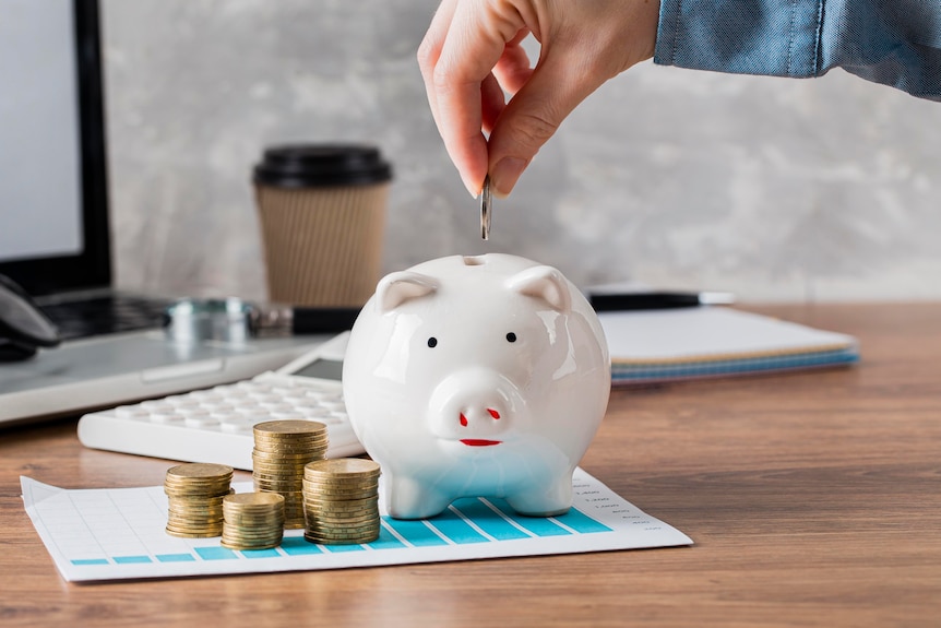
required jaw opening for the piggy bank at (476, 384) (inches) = 4
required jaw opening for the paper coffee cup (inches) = 4
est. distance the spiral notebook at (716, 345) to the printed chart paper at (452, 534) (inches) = 12
